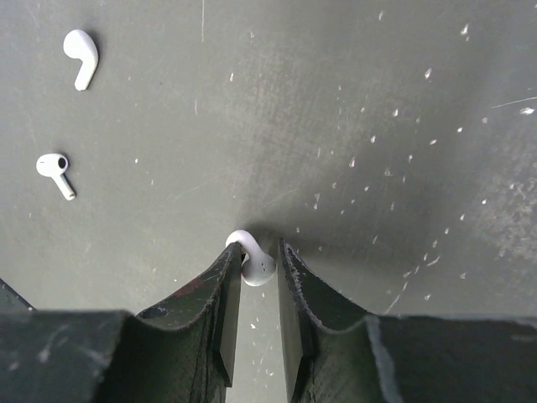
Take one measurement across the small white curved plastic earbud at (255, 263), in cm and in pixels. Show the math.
Actual size ~ 2.7 cm
Edges: (238, 230), (265, 282)
Size in pixels = sqrt((265 - 238)**2 + (282 - 230)**2) = 59 px
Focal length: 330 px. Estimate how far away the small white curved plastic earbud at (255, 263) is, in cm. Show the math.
Depth = focal length * actual size / size in pixels = 330 * 2.7 / 59 = 15.1 cm
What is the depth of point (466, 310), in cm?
12.1
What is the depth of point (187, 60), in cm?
15.1
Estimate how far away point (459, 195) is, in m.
0.112
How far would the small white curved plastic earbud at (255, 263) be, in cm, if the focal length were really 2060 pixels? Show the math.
Depth = focal length * actual size / size in pixels = 2060 * 2.7 / 59 = 94.3 cm
